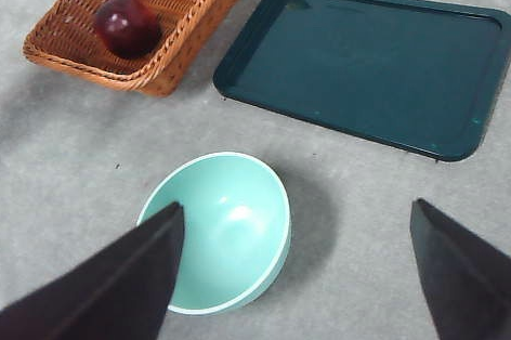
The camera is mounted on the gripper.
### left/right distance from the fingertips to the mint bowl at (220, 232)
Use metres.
That's 0.063 metres to the left.

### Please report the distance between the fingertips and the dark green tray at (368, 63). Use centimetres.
About 35.3 centimetres straight-line.

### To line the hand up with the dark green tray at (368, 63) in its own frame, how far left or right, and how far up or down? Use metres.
Move 0.069 metres to the right and 0.064 metres down.

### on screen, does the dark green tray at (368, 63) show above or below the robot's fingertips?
In the 2D image, the dark green tray at (368, 63) is above the robot's fingertips.

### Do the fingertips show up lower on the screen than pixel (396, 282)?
No.

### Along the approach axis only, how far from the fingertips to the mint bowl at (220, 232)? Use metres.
The mint bowl at (220, 232): 0.235 metres.

